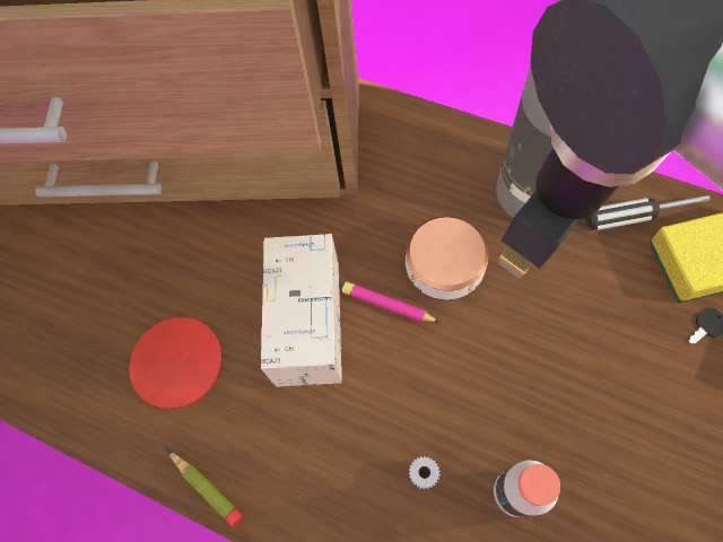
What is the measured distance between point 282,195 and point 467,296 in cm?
23.1

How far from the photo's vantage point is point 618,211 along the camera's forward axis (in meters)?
0.638

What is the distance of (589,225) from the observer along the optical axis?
650mm

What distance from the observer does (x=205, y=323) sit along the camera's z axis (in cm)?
64.0

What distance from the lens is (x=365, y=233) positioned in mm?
672

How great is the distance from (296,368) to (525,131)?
299mm

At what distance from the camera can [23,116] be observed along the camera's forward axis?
458 mm

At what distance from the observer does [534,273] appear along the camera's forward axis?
0.642m

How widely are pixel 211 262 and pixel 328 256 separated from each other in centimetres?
16.0

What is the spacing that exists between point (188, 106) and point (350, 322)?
0.922 feet

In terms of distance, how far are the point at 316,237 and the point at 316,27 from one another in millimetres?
191

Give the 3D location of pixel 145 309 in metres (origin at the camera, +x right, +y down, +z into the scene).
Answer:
(-0.233, 0.042, 0.651)

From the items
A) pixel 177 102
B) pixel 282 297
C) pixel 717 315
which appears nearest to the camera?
pixel 177 102

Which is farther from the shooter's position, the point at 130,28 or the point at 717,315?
the point at 717,315

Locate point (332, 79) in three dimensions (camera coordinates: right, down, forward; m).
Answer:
(-0.025, -0.164, 0.517)

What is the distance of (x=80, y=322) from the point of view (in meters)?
0.649

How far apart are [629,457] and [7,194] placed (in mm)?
706

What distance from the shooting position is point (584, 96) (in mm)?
258

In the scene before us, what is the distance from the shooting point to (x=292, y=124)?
1.522 ft

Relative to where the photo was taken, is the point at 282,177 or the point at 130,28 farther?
the point at 282,177

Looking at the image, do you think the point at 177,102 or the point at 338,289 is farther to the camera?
the point at 338,289

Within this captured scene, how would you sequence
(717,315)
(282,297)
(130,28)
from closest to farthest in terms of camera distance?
1. (130,28)
2. (282,297)
3. (717,315)

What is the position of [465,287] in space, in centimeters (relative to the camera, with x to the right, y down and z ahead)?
(10.5, 1.6, 60.8)
